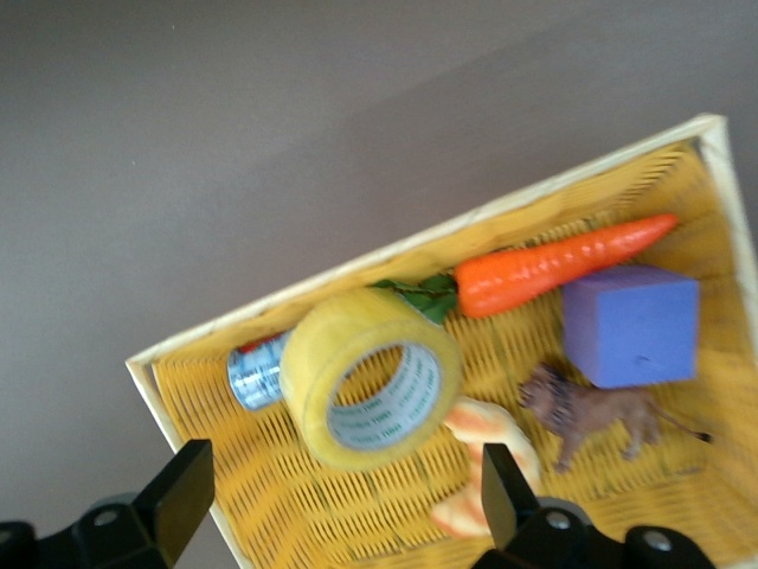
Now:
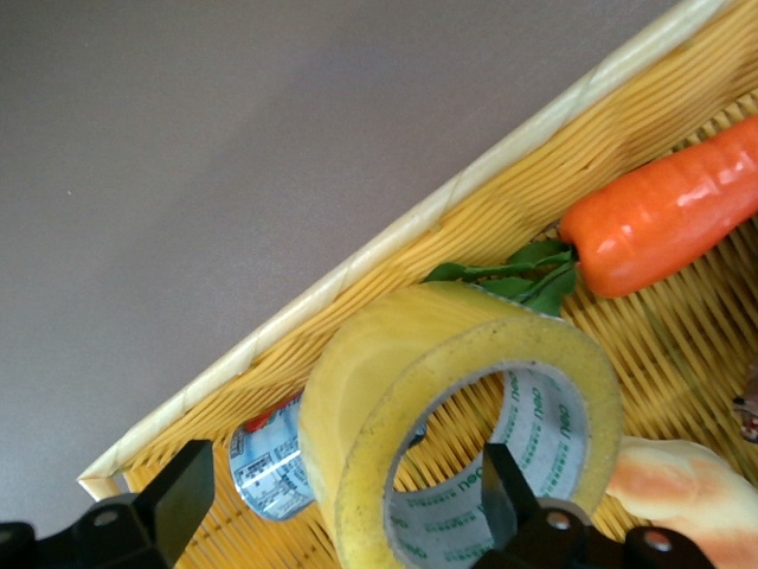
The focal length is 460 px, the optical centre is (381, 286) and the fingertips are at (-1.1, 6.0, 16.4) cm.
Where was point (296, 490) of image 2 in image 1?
[268, 393]
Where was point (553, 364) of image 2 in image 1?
[430, 347]
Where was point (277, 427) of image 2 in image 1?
[263, 353]
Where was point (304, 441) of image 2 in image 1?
[286, 364]
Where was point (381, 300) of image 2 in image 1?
[346, 293]
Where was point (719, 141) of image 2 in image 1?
[537, 251]
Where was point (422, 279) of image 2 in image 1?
[371, 284]
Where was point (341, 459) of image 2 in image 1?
[312, 376]
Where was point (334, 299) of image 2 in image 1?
[320, 287]
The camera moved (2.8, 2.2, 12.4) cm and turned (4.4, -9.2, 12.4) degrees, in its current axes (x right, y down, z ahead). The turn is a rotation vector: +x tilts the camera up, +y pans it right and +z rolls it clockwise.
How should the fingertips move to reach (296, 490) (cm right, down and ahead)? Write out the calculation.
Same point in image 1: (268, 393)
Lens distortion: small
With the camera's turn undone = (268, 393) rotated by (-4.4, 9.2, -12.4) degrees = (371, 442)
Parallax in x = 371 - 296 = 75 px
Pixels from centre = 371 - 381 = -10 px
Depth = (focal length · move right - pixels from centre · move ahead) / parallax = (460 · 2.8 - (-10) · 12.4) / 75 = (1288 - (-124)) / 75 = 1412 / 75 = 18.8 cm
Right of the camera = (x - centre x) · depth / focal length = (296 - 381) · 18.8 / 460 = -3.5 cm
Down from the camera = (y - centre y) · depth / focal length = (490 - 286) · 18.8 / 460 = 8.3 cm
From the fingertips = (right, down, depth) - fingertips = (-3.5, 8.3, 18.8) - (-1.1, 6.0, 16.4) = (-2.4, 2.3, 2.4) cm
Between the fingers? no
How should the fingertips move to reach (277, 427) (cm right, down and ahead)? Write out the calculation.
Same point in image 1: (263, 353)
Lens distortion: small
With the camera's turn undone = (263, 353) rotated by (-4.4, 9.2, -12.4) degrees = (358, 403)
Parallax in x = 358 - 277 = 81 px
Pixels from centre = 358 - 381 = -23 px
Depth = (focal length · move right - pixels from centre · move ahead) / parallax = (460 · 2.8 - (-23) · 12.4) / 81 = (1288 - (-285.2)) / 81 = 1573.2 / 81 = 19.4 cm
Right of the camera = (x - centre x) · depth / focal length = (277 - 381) · 19.4 / 460 = -4.4 cm
Down from the camera = (y - centre y) · depth / focal length = (427 - 286) · 19.4 / 460 = 5.9 cm
From the fingertips = (right, down, depth) - fingertips = (-4.4, 5.9, 19.4) - (-1.1, 6.0, 16.4) = (-3.3, -0.1, 3.0) cm
Between the fingers? no
